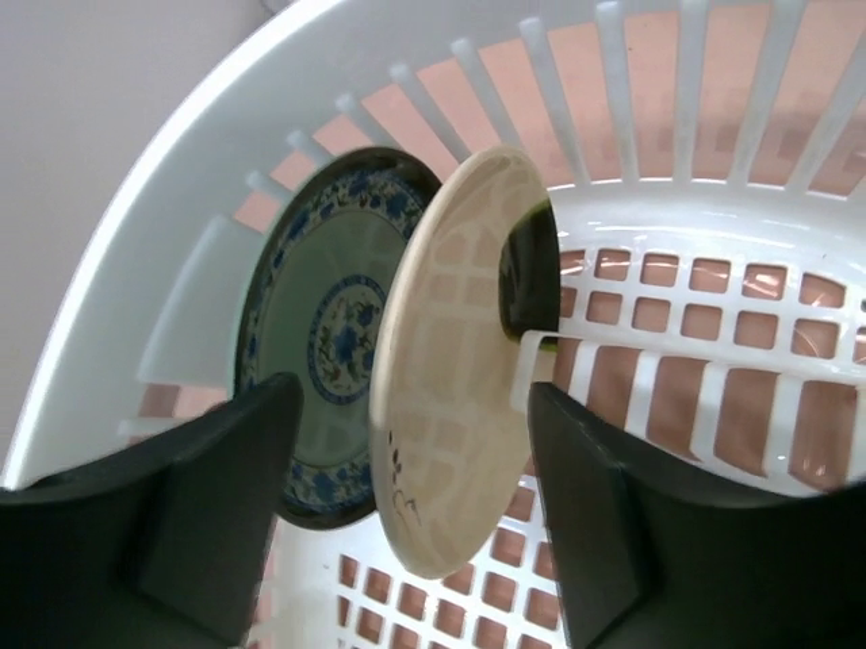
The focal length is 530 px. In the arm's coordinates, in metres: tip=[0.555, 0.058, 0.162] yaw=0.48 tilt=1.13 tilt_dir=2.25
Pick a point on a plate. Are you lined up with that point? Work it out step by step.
Plate: at (334, 246)
Spot straight below the gripper: (411, 388)
Gap right in the image: about -0.044 m
Gap up in the image: about 0.057 m
Image right, in the arm's axes = (cos(yaw), sin(yaw)) = (cos(0.48), sin(0.48)) = (0.887, 0.462)
Image up, in the arm's axes = (-sin(yaw), cos(yaw)) = (-0.462, 0.887)
Move = gap right * image right + gap up * image up = -0.044 * (0.887, 0.462) + 0.057 * (-0.462, 0.887) = (-0.065, 0.030) m
Target = tip + move = (0.555, 0.058) + (-0.065, 0.030) = (0.490, 0.088) m
Distance to move = sqrt((-0.065)^2 + 0.030^2) = 0.072 m
Lined up (within 0.02 m)? 0.072 >= 0.02, so no
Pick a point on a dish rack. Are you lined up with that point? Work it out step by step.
Dish rack: at (701, 115)
Spot straight below the gripper: (411, 388)
Gap right in the image: about 0.086 m
Gap up in the image: about 0.095 m
Image right, in the arm's axes = (cos(yaw), sin(yaw)) = (cos(0.48), sin(0.48)) = (0.887, 0.462)
Image up, in the arm's axes = (-sin(yaw), cos(yaw)) = (-0.462, 0.887)
Move = gap right * image right + gap up * image up = 0.086 * (0.887, 0.462) + 0.095 * (-0.462, 0.887) = (0.032, 0.124) m
Target = tip + move = (0.555, 0.058) + (0.032, 0.124) = (0.587, 0.182) m
Distance to move = sqrt(0.032^2 + 0.124^2) = 0.128 m
Lined up (within 0.02 m)? 0.128 >= 0.02, so no
